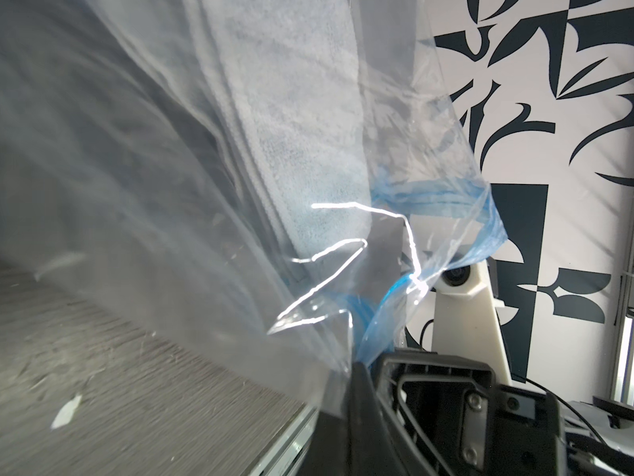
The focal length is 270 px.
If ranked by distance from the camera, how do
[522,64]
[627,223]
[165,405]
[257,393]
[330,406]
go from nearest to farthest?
1. [330,406]
2. [165,405]
3. [257,393]
4. [627,223]
5. [522,64]

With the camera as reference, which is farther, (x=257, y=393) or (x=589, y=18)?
(x=589, y=18)

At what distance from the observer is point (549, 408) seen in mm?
122

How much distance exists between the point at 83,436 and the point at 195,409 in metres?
0.06

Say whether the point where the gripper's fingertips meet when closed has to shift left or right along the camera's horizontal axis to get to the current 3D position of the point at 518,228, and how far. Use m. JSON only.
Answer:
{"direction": "right", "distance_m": 0.442}

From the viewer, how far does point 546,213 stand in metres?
0.52

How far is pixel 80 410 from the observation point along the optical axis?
0.429 ft

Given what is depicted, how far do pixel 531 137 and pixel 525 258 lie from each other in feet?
0.81

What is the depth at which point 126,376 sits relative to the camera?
0.14 metres

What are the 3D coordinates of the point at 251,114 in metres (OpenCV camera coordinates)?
(-0.028, -0.050, 0.118)

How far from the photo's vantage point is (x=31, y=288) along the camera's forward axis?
11.3 cm

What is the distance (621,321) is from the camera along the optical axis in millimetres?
464

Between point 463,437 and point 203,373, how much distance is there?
0.507 ft

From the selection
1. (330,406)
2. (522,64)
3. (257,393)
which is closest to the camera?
(330,406)

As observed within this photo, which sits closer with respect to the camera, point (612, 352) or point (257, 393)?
point (257, 393)

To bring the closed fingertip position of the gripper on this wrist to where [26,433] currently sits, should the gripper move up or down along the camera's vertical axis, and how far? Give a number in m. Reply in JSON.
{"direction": "down", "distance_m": 0.023}

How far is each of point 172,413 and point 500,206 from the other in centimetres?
66.4

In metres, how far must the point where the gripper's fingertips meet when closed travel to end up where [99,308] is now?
0.12

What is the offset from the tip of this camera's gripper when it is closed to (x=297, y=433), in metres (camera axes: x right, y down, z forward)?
(-0.029, 0.146, 0.196)

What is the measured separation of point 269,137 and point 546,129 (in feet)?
2.16

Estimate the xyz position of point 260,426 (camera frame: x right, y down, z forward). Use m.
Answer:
(-0.046, 0.151, 0.240)

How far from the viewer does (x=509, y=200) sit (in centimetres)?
55.7

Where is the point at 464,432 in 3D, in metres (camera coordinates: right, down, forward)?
(0.070, 0.085, 0.121)

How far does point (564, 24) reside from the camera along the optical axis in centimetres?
47.9

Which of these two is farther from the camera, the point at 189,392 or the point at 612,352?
the point at 612,352

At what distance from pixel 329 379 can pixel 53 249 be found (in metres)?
0.12

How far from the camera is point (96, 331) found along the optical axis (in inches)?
5.20
